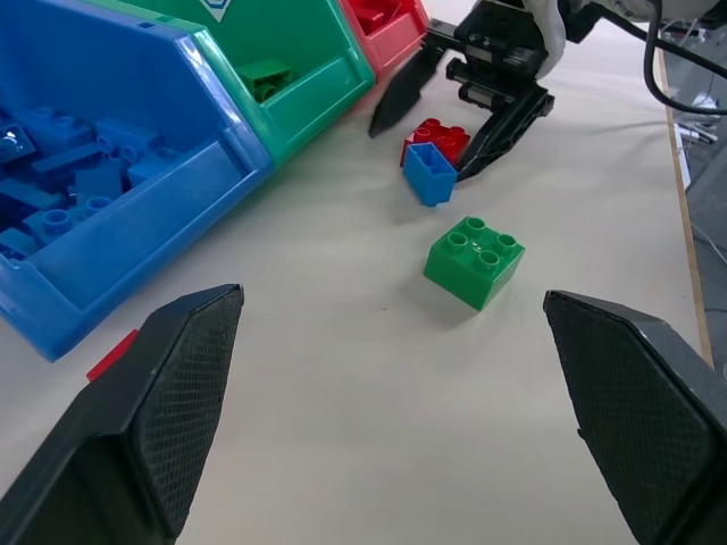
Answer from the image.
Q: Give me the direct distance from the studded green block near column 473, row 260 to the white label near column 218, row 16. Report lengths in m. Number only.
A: 0.236
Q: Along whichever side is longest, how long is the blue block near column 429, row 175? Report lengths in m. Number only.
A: 0.037
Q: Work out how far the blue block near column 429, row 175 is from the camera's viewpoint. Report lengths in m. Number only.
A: 0.234
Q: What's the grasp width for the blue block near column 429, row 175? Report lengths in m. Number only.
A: 0.025
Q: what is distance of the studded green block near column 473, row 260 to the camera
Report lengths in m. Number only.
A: 0.196
